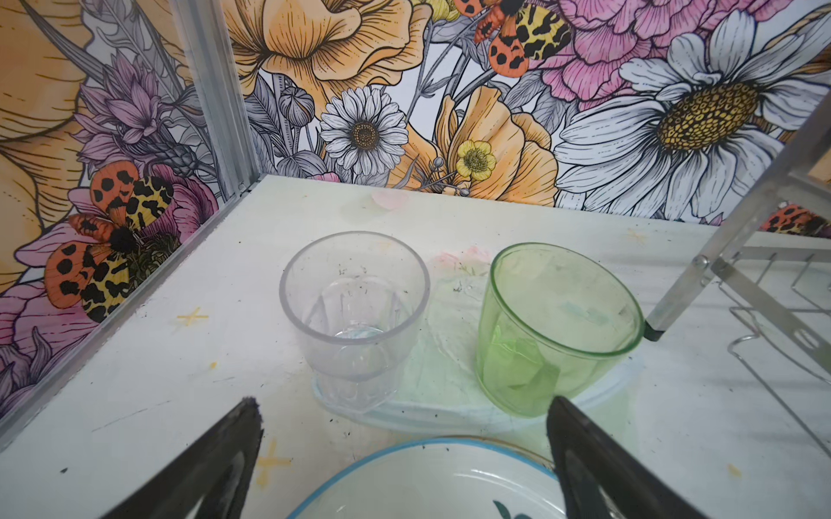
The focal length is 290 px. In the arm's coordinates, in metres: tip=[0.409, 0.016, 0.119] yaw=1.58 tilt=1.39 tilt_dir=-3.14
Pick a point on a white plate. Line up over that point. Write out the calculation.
White plate: pixel (442, 476)
Where the gripper would land: (390, 502)
Offset right in the image ≈ 0.028 m
Offset up in the image ≈ 0.012 m
Image right, in the arm's axes = (cos(yaw), sin(yaw)) = (cos(1.58), sin(1.58)) = (-0.009, 1.000)
Image up, in the arm's axes = (-sin(yaw), cos(yaw)) = (-1.000, -0.009)
Move = offset right * image right + offset up * image up = 0.028 * (-0.009, 1.000) + 0.012 * (-1.000, -0.009) = (-0.012, 0.028) m
Goal = tip + move = (0.409, 0.016) + (-0.012, 0.028) = (0.397, 0.044) m
Distance to move = sqrt((-0.012)^2 + 0.028^2) = 0.030 m
Lined up before the move (within 0.02 m)? 0.030 >= 0.02, so no
